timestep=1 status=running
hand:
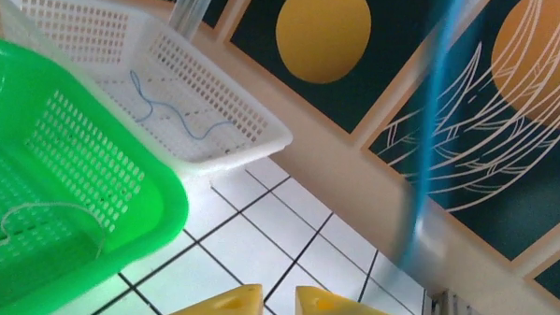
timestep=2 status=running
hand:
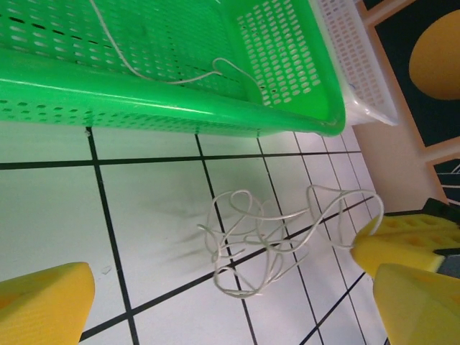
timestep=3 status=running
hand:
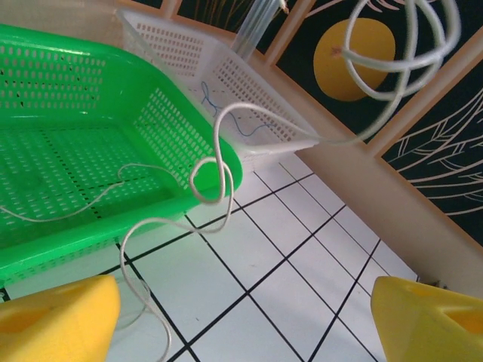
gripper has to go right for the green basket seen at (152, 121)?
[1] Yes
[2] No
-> [2]
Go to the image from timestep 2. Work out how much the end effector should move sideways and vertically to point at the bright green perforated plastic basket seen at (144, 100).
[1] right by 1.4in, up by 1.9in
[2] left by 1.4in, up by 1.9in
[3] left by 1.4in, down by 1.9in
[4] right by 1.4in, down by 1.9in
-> [2]
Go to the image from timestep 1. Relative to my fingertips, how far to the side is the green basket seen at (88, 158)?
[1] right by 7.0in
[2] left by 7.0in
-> [2]
